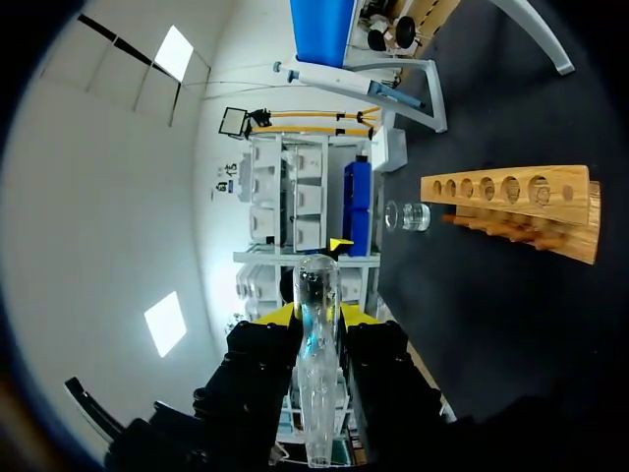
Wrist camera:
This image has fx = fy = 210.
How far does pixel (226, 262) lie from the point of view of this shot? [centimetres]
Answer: 247.4 cm
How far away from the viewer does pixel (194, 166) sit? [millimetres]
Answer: 2293 mm
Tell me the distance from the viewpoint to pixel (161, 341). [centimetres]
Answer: 149.0 cm
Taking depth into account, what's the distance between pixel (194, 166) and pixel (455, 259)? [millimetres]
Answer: 2882 mm
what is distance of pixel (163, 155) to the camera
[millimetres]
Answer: 1656 mm
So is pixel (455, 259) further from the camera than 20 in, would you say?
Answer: Nope
